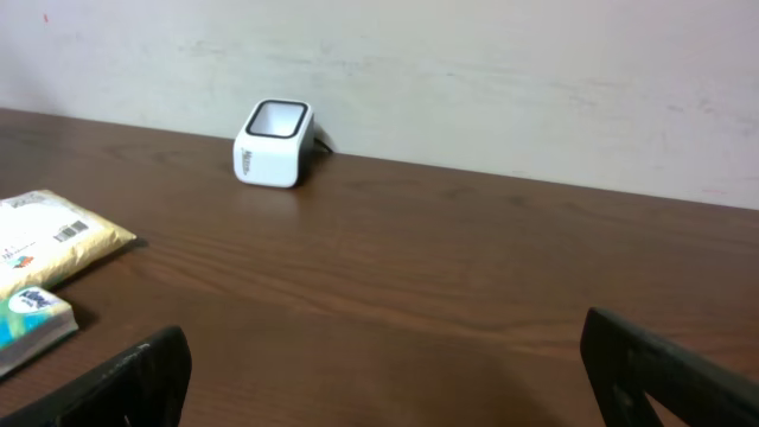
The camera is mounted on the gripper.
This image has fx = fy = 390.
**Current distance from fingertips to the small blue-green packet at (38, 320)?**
0.293 m

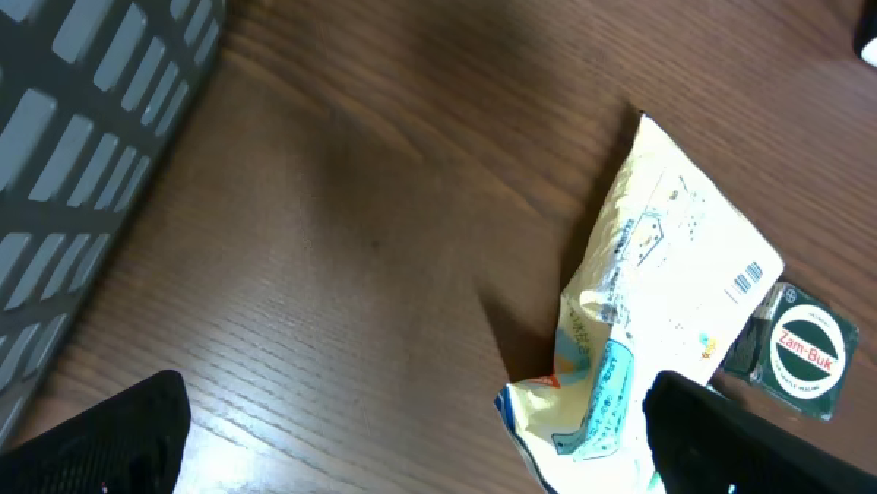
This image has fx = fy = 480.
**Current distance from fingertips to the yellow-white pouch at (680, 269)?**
0.210 m

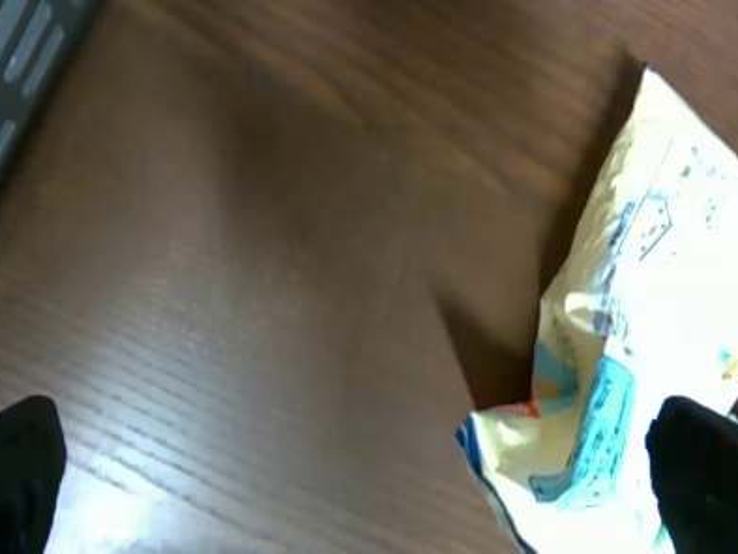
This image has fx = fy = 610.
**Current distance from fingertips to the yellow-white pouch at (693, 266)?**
0.210 m

